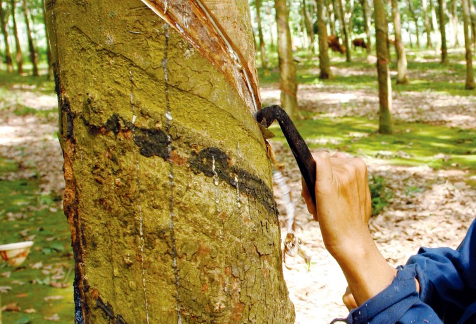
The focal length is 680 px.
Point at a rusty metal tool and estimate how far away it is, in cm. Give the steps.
Location: (292, 141)
Opposite edges: (268, 106), (314, 204)
Size in the image = sqrt((314 - 268)^2 + (204 - 106)^2) = 108 px
Physical size ≈ 15.5 cm
Distance = focal length * physical size / size in the image = 680 * 15.5 / 108 = 97.6 cm
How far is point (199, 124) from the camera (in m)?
0.92
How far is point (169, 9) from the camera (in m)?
0.92
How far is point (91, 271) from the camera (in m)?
0.95
